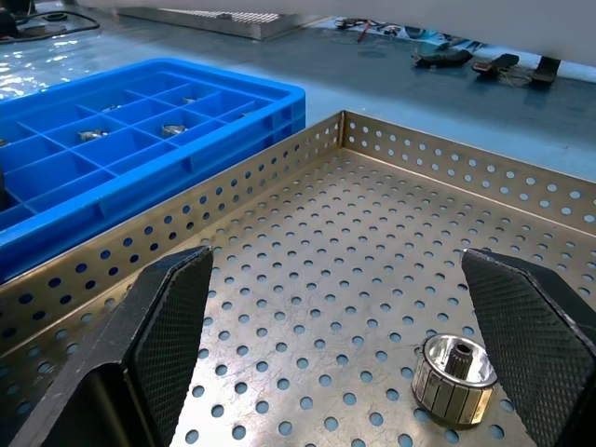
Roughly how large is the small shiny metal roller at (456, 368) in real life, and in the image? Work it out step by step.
True size: about 4.0 cm
Endpoints: (441, 421), (466, 338)
Size in the image = sqrt((466 - 441)^2 + (421 - 338)^2) = 87 px
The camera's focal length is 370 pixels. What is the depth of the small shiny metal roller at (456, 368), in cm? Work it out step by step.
Distance from the camera = focal length * true size / size in the image = 370 * 4.0 / 87 = 17.0 cm
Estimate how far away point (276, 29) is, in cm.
85.4
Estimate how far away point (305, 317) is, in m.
0.217
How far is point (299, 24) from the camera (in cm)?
90.6
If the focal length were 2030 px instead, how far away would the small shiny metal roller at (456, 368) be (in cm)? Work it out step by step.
Distance from the camera = focal length * true size / size in the image = 2030 * 4.0 / 87 = 93.3 cm
